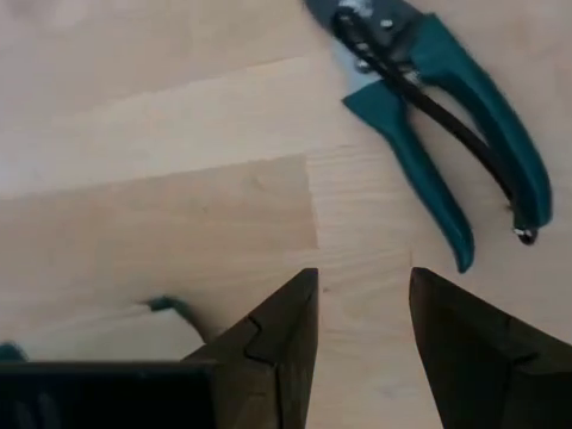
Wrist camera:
Prompt: From the viewpoint of this shot, is point (x=224, y=310) under 450 mm away? (Y/N)
Response: Y

Prompt: Assess if the shears at (x=482, y=100) is at a larger distance from the camera than point (x=306, y=215). (Y/N)
Response: N

Prompt: Tell me the distance from the camera to point (x=460, y=54). [mm] No need to be exact.
Response: 147 mm

Prompt: How far back from point (x=420, y=68) is point (x=5, y=101) along the optical axis (mm)? No need to be exact.
Response: 137 mm

